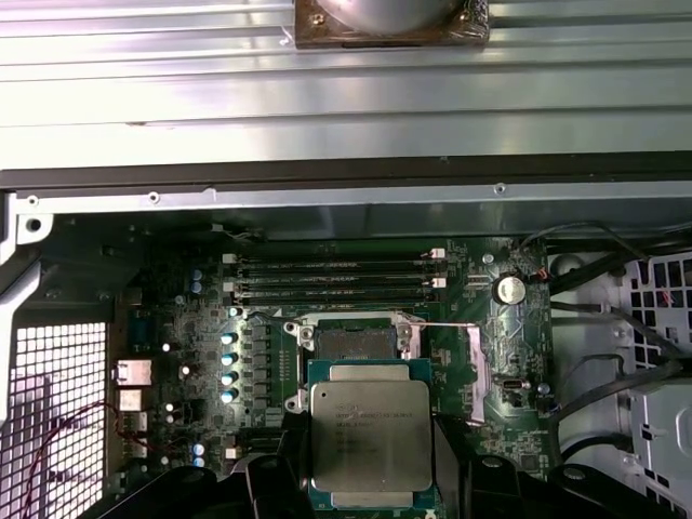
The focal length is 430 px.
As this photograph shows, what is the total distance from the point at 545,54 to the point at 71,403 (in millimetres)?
417

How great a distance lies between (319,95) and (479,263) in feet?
0.598

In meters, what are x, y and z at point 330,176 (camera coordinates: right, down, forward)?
(-0.006, -0.035, 0.169)

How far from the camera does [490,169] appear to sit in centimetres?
16.8

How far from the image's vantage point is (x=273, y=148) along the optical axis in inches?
13.37

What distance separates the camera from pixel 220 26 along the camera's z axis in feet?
1.146

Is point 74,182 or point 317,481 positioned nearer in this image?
point 317,481

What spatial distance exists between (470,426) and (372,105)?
0.836 ft

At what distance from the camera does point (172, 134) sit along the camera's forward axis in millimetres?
343

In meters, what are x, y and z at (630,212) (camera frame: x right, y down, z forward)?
(0.165, -0.031, 0.246)

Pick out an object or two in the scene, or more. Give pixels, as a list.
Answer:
- cpu cover [476, 373]

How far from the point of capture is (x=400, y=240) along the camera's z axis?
315mm

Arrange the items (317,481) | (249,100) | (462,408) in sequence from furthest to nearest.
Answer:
1. (249,100)
2. (462,408)
3. (317,481)

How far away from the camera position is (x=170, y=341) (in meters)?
0.314

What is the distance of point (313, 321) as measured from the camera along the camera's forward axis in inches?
12.29

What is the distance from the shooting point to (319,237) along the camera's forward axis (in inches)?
12.20

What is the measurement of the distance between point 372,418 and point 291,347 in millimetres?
166

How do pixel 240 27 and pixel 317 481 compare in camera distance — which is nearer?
pixel 317 481
